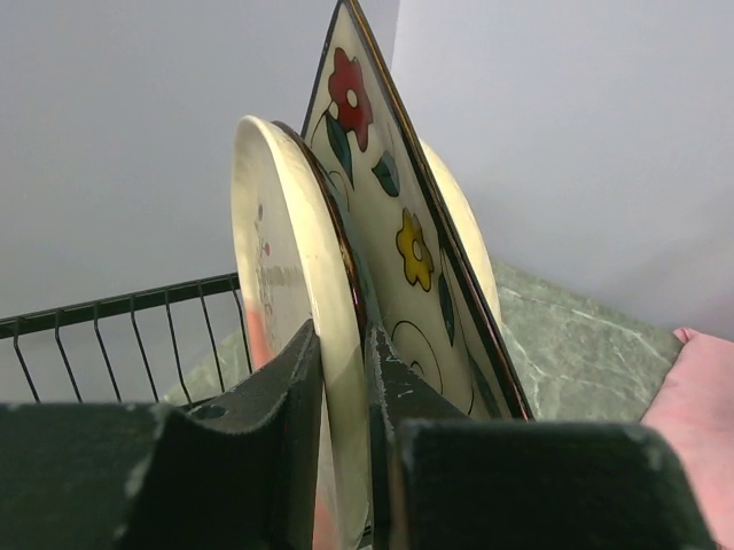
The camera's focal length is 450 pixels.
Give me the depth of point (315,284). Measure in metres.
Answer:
Somewhere near 0.136 m.
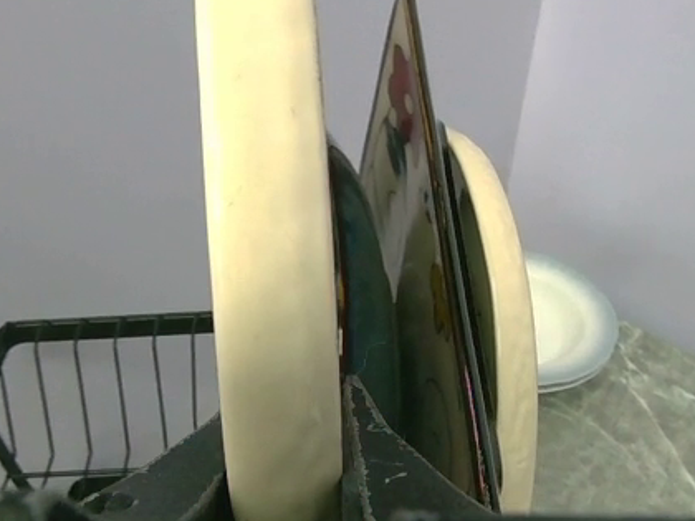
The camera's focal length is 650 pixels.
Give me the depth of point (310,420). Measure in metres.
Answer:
Somewhere near 0.079 m.
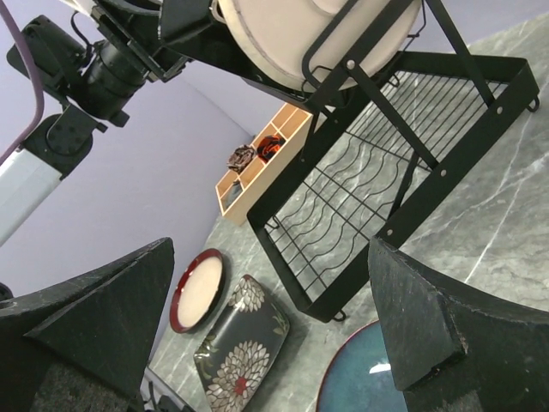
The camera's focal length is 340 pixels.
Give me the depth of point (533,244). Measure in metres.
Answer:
Somewhere near 0.343 m.
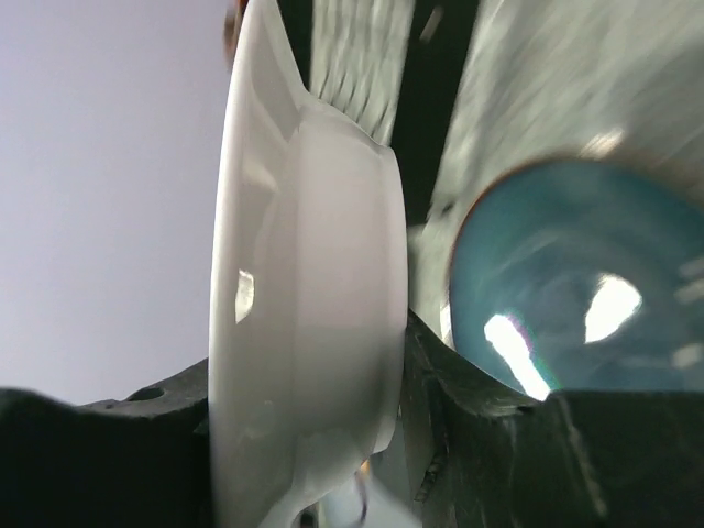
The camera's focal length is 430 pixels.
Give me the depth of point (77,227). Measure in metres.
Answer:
Somewhere near 0.733 m.
